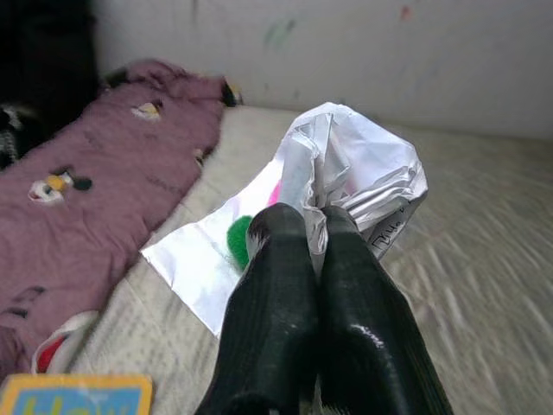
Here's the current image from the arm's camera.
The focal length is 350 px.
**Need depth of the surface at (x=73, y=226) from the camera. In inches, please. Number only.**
25.3

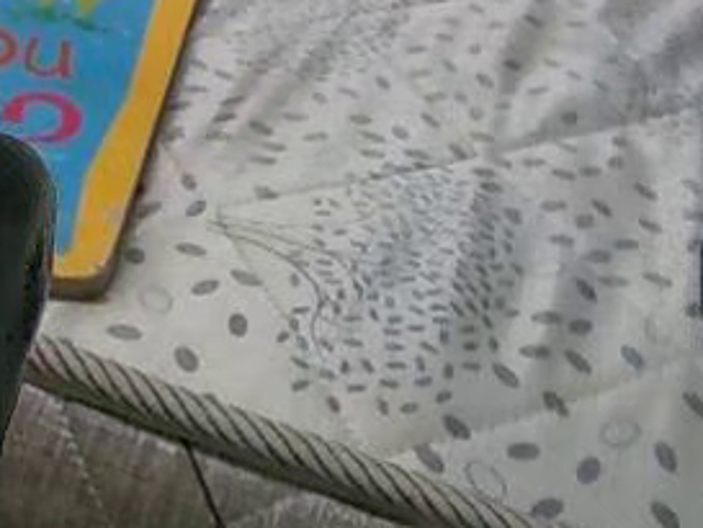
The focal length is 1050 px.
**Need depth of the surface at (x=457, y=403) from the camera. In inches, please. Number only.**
10.5

